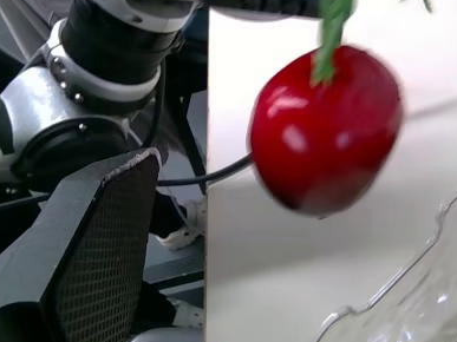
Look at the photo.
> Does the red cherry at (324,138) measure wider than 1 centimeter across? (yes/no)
Yes
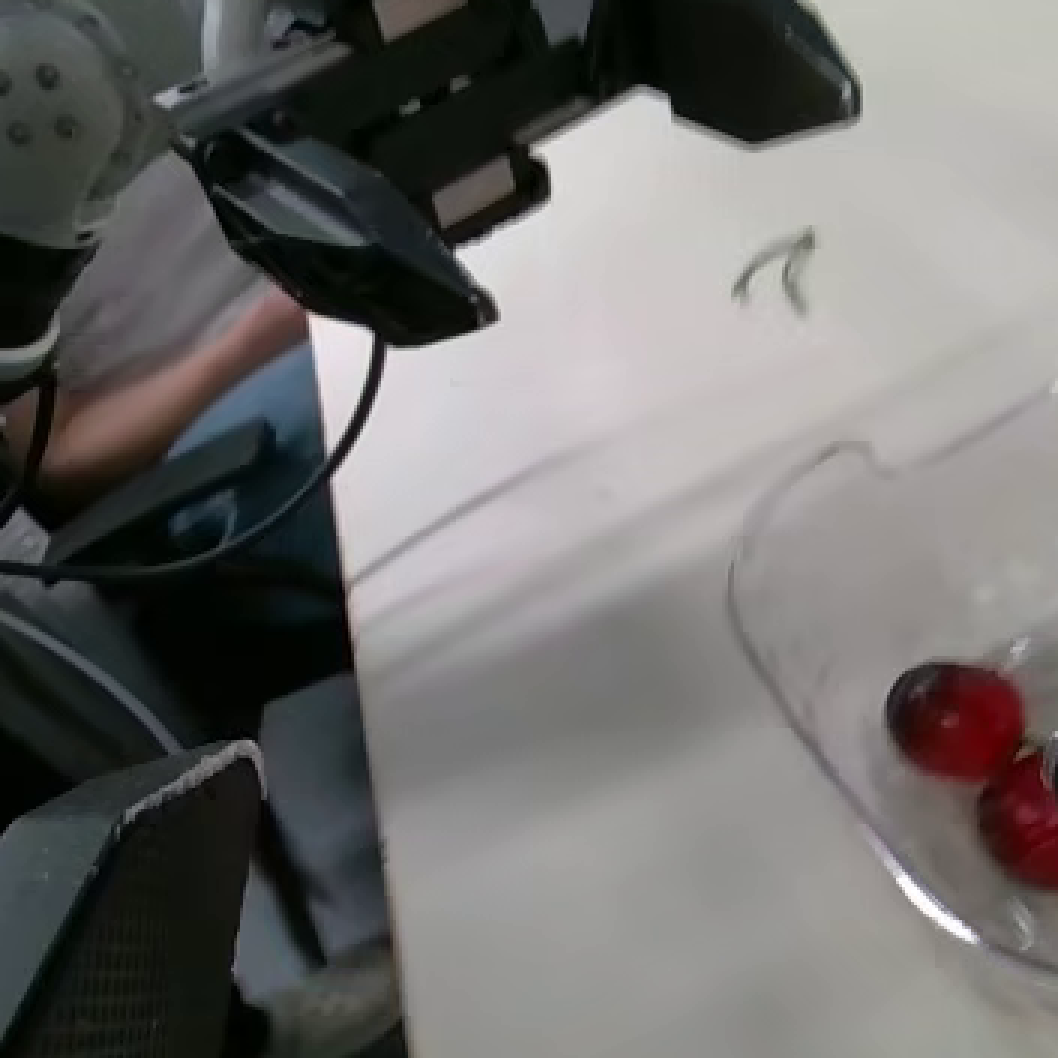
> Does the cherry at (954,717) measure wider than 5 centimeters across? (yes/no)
No
